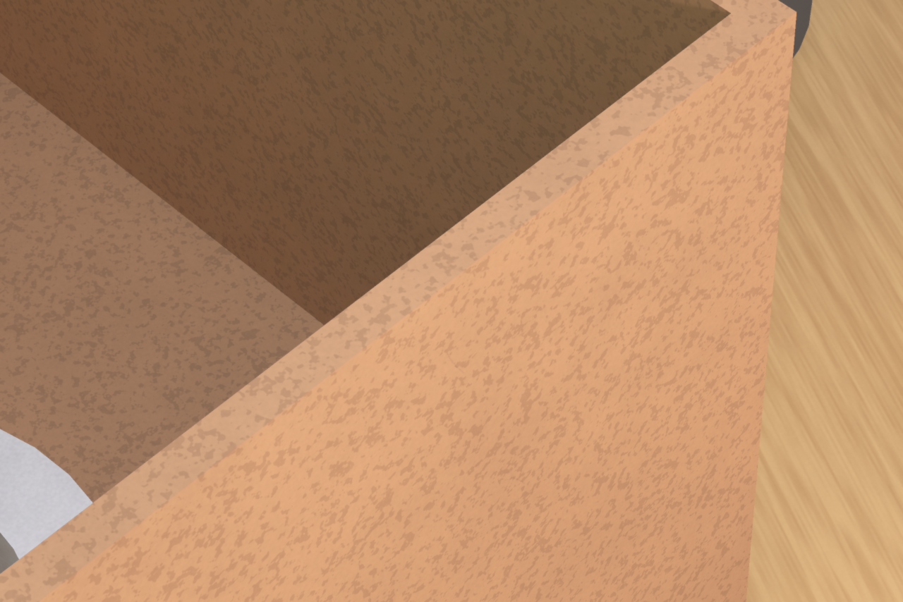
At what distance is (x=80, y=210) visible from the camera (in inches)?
25.72

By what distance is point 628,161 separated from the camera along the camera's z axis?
437 millimetres

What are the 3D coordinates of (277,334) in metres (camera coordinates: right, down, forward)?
(-0.038, 0.007, 0.628)

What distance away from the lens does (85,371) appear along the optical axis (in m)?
0.623

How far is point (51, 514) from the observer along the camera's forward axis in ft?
1.772

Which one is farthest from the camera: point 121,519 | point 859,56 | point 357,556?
point 859,56

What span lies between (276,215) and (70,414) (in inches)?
2.40

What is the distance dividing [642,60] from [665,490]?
83 millimetres

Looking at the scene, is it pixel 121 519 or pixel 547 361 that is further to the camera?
pixel 547 361

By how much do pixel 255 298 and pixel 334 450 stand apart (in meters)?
0.218

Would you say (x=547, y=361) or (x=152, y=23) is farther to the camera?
(x=152, y=23)

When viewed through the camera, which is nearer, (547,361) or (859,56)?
(547,361)

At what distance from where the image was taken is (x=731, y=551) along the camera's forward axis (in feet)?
1.821

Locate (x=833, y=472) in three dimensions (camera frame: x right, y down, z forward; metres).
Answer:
(0.080, 0.036, 0.604)

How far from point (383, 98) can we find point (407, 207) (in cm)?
2.8

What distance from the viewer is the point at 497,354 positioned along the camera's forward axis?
440mm

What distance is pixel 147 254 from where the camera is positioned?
64.4cm

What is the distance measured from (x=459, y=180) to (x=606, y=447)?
0.080 m

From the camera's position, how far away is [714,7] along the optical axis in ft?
1.487

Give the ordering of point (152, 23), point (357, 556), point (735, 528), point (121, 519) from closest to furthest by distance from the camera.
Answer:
point (121, 519), point (357, 556), point (735, 528), point (152, 23)

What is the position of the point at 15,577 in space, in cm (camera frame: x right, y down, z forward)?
(-5.8, 3.7, 38.7)

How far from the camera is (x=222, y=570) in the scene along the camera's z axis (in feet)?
1.363

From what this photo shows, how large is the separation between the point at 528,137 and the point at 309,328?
124mm
